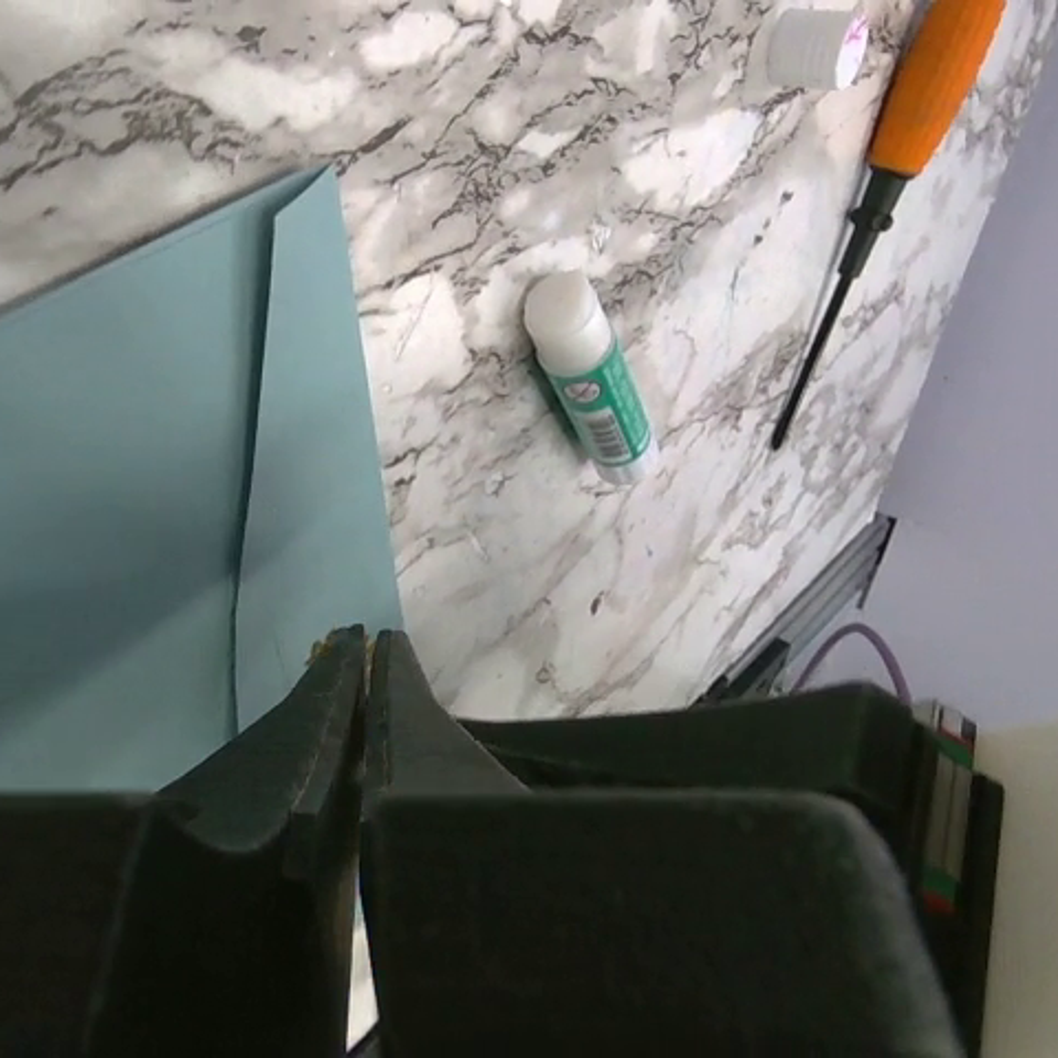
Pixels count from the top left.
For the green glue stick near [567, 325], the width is 0.7 inches.
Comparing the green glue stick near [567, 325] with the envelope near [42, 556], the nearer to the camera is the envelope.
